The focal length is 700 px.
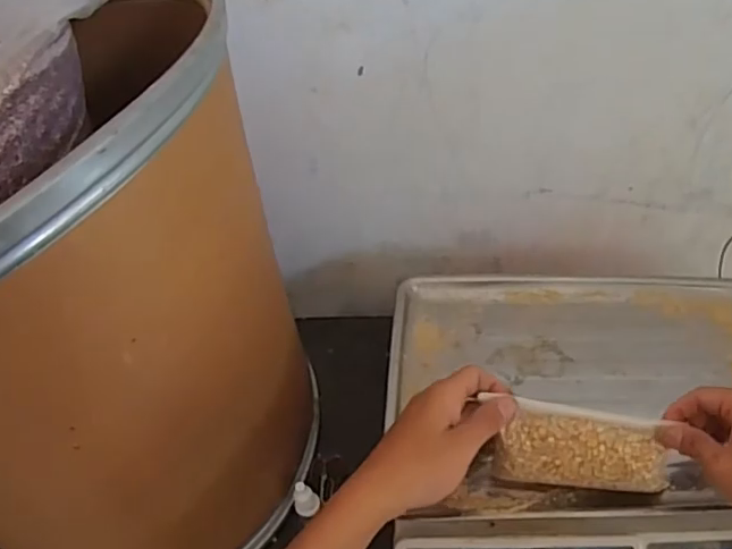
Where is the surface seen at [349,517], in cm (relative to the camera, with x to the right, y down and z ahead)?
(-1.4, 14.9, 42.0)

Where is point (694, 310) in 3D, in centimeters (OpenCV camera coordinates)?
(29.5, 2.7, 58.6)

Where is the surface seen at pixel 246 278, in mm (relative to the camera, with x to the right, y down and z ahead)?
(-87, 0, 506)

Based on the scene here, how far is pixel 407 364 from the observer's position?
59.6cm

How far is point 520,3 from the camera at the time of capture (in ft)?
1.775

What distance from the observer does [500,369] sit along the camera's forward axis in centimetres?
58.7

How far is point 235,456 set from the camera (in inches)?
20.58

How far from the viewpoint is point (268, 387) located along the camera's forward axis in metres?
0.541

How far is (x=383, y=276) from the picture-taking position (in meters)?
0.807

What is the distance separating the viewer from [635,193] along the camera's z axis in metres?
0.657

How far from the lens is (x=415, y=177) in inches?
27.29

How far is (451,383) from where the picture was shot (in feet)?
1.573
